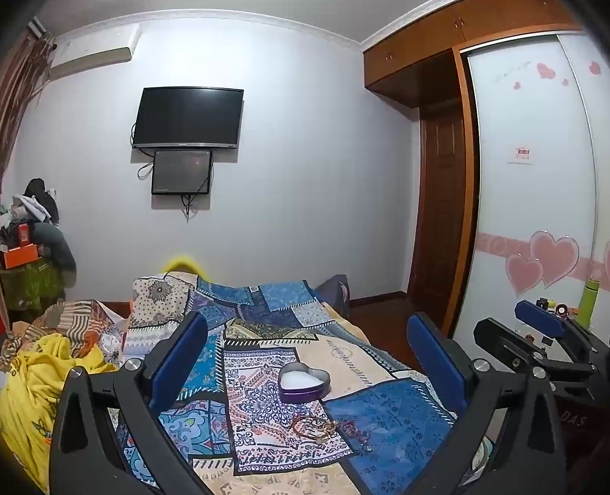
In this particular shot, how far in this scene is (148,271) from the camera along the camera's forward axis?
1377 mm

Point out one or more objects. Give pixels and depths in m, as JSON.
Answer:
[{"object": "patchwork bedspread", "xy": [346, 357], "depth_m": 0.507}]

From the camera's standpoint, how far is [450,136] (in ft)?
5.522

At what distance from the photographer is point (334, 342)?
0.587m

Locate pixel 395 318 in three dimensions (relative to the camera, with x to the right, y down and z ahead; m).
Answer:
(0.806, 0.634, 1.974)

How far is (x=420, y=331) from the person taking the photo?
0.096 meters

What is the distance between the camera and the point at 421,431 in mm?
260

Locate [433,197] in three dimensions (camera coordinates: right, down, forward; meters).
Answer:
(1.185, -0.465, 1.953)

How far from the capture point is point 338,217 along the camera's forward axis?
6.201 feet

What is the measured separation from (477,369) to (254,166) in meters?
1.659

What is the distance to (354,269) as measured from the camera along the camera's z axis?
6.759 ft

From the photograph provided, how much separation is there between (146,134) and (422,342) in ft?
5.490

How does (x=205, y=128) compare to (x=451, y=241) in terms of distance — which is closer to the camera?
(x=205, y=128)

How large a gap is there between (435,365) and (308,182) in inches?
68.39

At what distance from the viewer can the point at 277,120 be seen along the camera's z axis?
5.061ft

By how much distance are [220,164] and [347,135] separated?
1.035 m

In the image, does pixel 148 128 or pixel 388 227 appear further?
pixel 388 227

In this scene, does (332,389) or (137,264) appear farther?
(137,264)
